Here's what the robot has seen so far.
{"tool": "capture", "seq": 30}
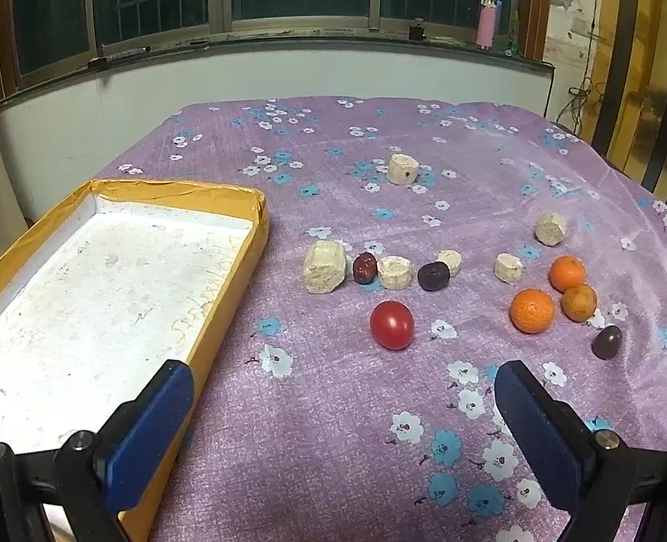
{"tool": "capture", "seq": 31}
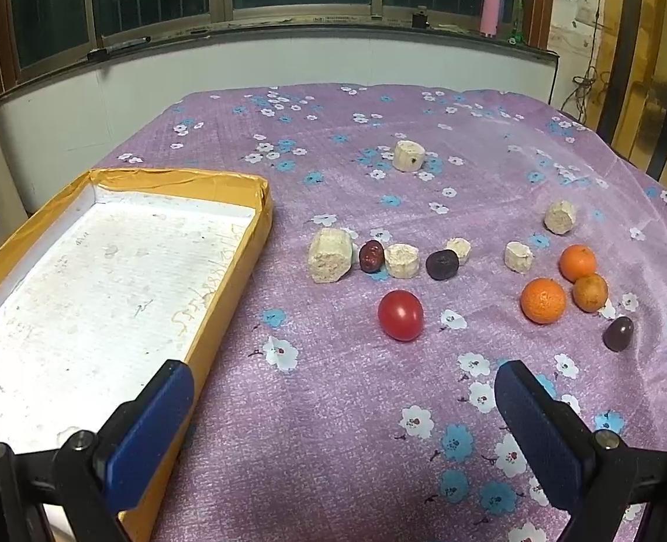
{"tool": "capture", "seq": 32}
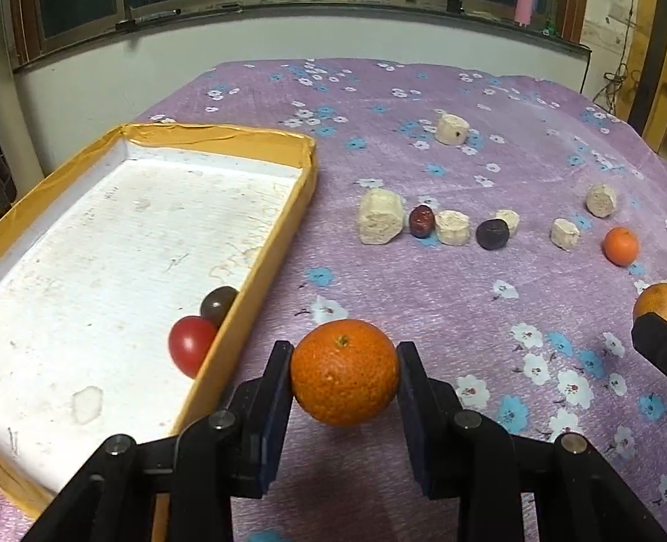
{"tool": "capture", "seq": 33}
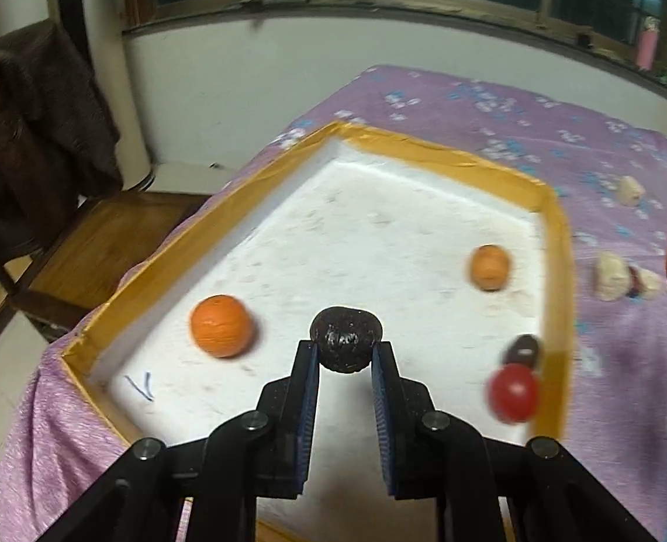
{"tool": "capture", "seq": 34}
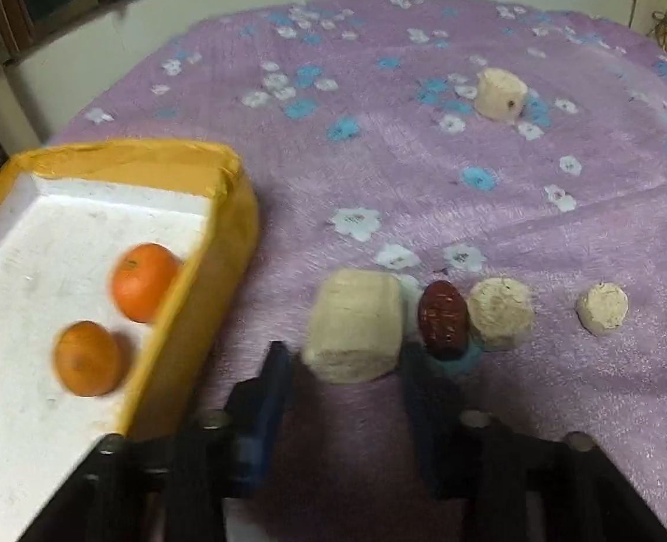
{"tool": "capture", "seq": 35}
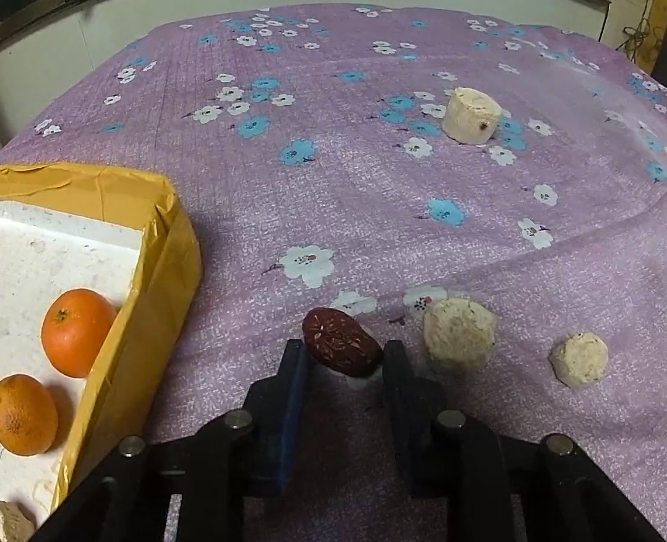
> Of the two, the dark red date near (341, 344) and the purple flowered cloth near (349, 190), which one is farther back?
purple flowered cloth
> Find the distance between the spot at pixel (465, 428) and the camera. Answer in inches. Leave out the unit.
2.9
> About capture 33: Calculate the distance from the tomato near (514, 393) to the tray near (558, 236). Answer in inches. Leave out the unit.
5.5
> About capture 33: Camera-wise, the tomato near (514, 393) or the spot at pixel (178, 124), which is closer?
tomato near (514, 393)
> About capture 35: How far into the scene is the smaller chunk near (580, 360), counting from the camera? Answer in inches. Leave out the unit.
4.2
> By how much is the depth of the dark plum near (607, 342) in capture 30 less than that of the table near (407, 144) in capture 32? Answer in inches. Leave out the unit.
6.2
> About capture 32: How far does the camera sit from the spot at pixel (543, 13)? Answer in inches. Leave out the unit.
38.4
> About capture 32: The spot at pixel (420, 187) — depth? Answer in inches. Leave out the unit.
11.7
